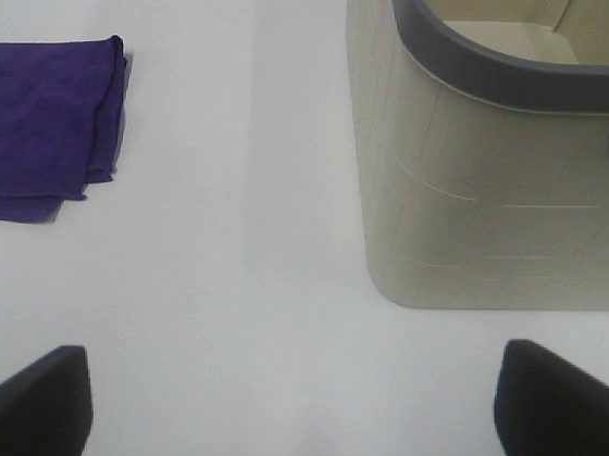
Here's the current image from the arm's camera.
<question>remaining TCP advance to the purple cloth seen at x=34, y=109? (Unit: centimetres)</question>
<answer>35.3 cm</answer>
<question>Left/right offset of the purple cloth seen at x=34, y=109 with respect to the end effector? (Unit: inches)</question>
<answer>left 7.8 in</answer>
